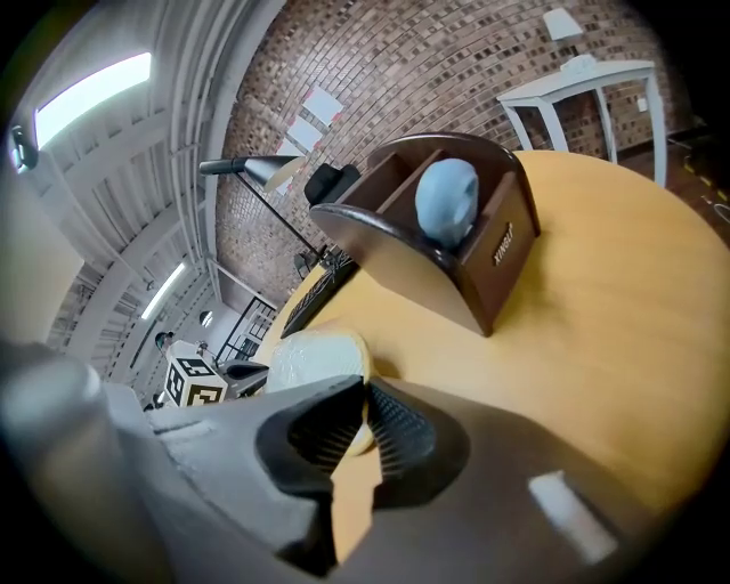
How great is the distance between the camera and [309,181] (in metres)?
1.156

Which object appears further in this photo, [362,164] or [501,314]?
[362,164]

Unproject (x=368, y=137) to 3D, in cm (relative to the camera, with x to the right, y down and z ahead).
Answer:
(1.6, -117.7, 105.9)

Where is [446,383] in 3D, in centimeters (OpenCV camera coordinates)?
(5.0, 5.9, 9.6)

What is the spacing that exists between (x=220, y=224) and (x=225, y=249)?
0.790 metres

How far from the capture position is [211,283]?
3.965 m

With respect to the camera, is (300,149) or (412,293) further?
(300,149)

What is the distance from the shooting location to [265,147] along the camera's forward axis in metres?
1.259

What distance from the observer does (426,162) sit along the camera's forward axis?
103mm

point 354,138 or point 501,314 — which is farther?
point 354,138

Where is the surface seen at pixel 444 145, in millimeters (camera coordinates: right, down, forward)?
(56, -107, 97)

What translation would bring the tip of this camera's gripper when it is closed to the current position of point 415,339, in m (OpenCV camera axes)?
(0.047, -0.013, 0.029)

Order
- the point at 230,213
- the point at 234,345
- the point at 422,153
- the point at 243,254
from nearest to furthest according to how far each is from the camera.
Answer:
1. the point at 422,153
2. the point at 230,213
3. the point at 243,254
4. the point at 234,345

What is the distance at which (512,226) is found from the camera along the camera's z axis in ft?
0.265

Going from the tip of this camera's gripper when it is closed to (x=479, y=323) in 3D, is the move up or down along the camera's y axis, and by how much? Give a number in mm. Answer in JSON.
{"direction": "up", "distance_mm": 35}

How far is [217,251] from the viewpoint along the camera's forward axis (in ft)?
10.358

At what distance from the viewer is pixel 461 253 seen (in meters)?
0.072

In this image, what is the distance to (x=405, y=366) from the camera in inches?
4.99

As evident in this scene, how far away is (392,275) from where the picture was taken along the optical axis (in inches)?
5.40

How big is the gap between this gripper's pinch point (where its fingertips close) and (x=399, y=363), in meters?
0.043

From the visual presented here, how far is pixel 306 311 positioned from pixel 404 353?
0.248 meters

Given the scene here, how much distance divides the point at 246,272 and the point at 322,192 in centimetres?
329.1

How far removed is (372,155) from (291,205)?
2.027 meters

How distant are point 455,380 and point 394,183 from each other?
0.537 ft

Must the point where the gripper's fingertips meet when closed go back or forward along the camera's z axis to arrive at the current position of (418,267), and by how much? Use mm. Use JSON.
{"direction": "back", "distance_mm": 23}

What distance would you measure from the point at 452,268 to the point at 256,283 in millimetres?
4597

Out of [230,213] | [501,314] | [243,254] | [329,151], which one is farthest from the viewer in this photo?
[243,254]
